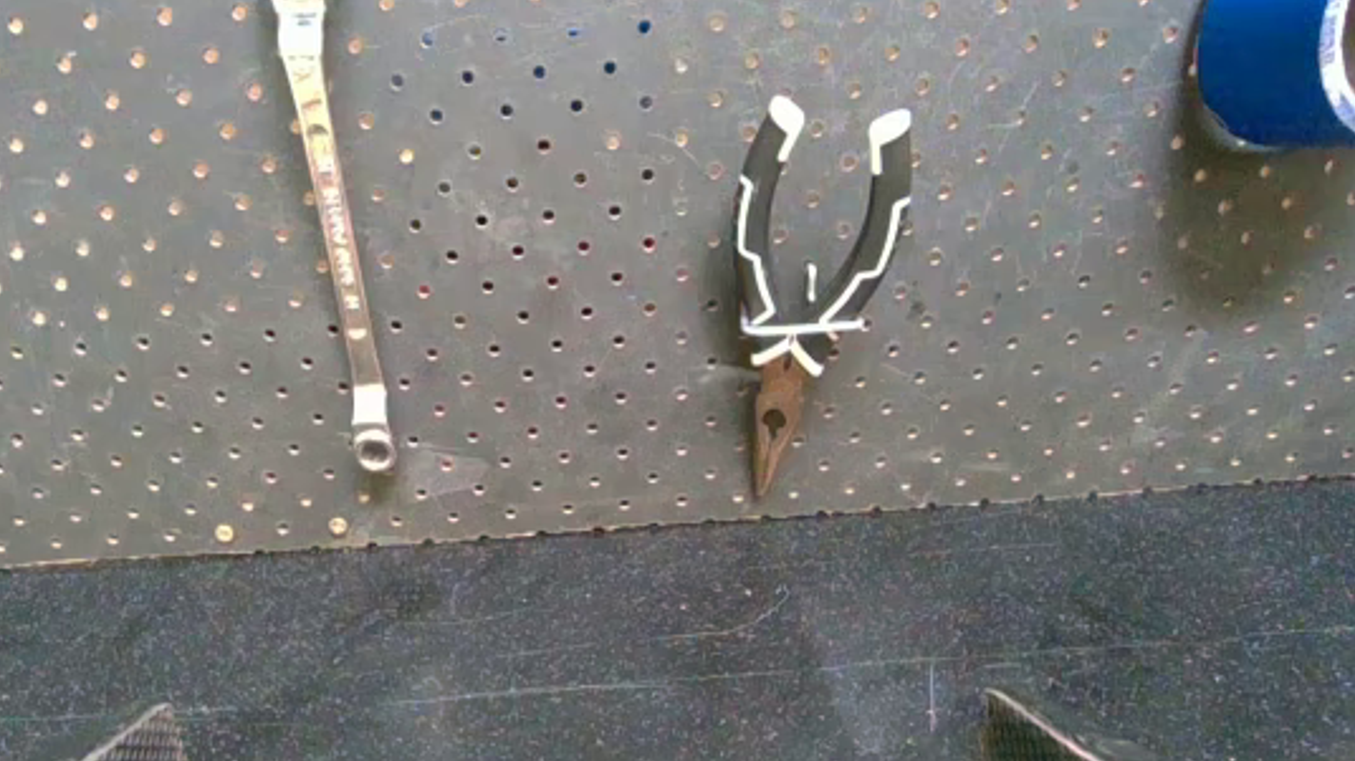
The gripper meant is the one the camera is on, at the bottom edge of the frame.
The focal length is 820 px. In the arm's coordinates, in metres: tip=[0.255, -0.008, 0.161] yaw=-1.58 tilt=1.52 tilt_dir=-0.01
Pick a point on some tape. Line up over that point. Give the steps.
Tape: at (1298, 59)
Where the gripper would land: below the picture
Error right in the picture ≈ 0.233 m
Error up in the picture ≈ 0.248 m
Picture right, in the arm's axes = (cos(yaw), sin(yaw)) = (cos(-1.58), sin(-1.58)) = (-0.009, -1.000)
Picture up, in the arm's axes = (-sin(yaw), cos(yaw)) = (1.000, -0.009)
Move = error right × picture right + error up × picture up = 0.233 × (-0.009, -1.000) + 0.248 × (1.000, -0.009) = (0.246, -0.235) m
Goal = tip + move = (0.255, -0.008) + (0.246, -0.235) = (0.501, -0.243) m
Length of the move = √(0.246² + (-0.235)²) = 0.340 m
Lined up before the move (within 0.02 m)? 0.340 ≥ 0.02, so no
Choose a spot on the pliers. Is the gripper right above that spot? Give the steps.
Pliers: at (757, 221)
Where the gripper would land: below the picture
Error right in the picture ≈ 0.057 m
Error up in the picture ≈ 0.234 m
Picture right, in the arm's axes = (cos(yaw), sin(yaw)) = (cos(-1.58), sin(-1.58)) = (-0.009, -1.000)
Picture up, in the arm's axes = (-sin(yaw), cos(yaw)) = (1.000, -0.009)
Move = error right × picture right + error up × picture up = 0.057 × (-0.009, -1.000) + 0.234 × (1.000, -0.009) = (0.233, -0.059) m
Goal = tip + move = (0.255, -0.008) + (0.233, -0.059) = (0.488, -0.067) m
Length of the move = √(0.233² + (-0.059)²) = 0.240 m
Lined up (within 0.02 m)? 0.240 ≥ 0.02, so no
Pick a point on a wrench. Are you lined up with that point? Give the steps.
Wrench: at (337, 228)
Where the gripper would land: below the picture
Error right in the picture ≈ -0.098 m
Error up in the picture ≈ 0.236 m
Picture right, in the arm's axes = (cos(yaw), sin(yaw)) = (cos(-1.58), sin(-1.58)) = (-0.009, -1.000)
Picture up, in the arm's axes = (-sin(yaw), cos(yaw)) = (1.000, -0.009)
Move = error right × picture right + error up × picture up = -0.098 × (-0.009, -1.000) + 0.236 × (1.000, -0.009) = (0.237, 0.096) m
Goal = tip + move = (0.255, -0.008) + (0.237, 0.096) = (0.492, 0.088) m
Length of the move = √(0.237² + 0.096²) = 0.256 m
Lined up (within 0.02 m)? 0.256 ≥ 0.02, so no
